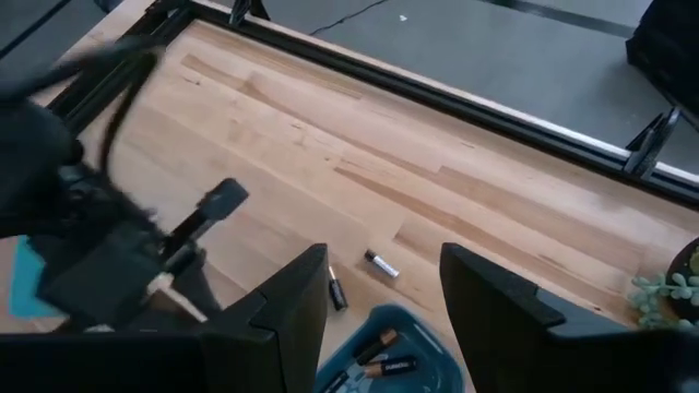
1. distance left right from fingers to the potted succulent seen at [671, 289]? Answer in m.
right: 0.262 m
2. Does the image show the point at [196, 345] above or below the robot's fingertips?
below
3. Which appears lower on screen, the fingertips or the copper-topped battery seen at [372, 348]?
the copper-topped battery seen at [372, 348]
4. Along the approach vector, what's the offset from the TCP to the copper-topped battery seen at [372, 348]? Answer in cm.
17.8 cm
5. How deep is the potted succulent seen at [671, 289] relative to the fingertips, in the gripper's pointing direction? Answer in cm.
16.3 cm
